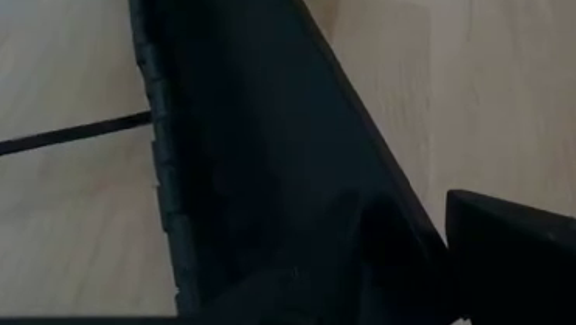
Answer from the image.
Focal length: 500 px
Input: What is the distance between the camera and pixel (388, 75)?
Output: The distance from the camera to pixel (388, 75) is 207mm.
Input: Pixel (31, 170) to pixel (128, 47), how far?
Output: Taking depth into account, pixel (31, 170) and pixel (128, 47) are 63mm apart.
Input: Looking at this photo, what's the depth of pixel (405, 321)?
Output: As far as I can tell, pixel (405, 321) is 102mm from the camera.
Input: Range to pixel (31, 170)?
Output: The distance between the lens and pixel (31, 170) is 183mm.
Input: How far does pixel (128, 47) lie from the point of view of this shot?
Output: As far as I can tell, pixel (128, 47) is 216mm from the camera.
Input: Estimate depth: pixel (149, 76).
Output: The distance from the camera to pixel (149, 76) comes out to 192mm.
Input: Estimate the distance from the camera to pixel (171, 266).
Output: The depth at pixel (171, 266) is 163mm.
